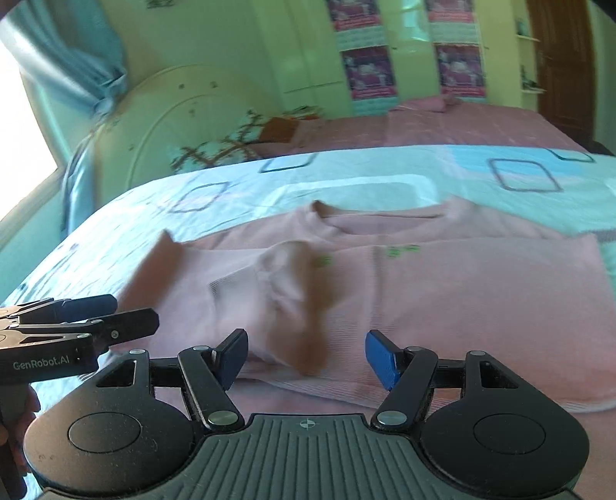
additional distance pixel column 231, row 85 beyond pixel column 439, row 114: 247 mm
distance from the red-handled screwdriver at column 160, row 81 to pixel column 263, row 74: can't see any red-handled screwdriver
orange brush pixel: orange brush not visible
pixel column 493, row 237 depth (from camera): 244 mm
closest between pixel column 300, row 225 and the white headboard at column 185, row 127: pixel column 300, row 225
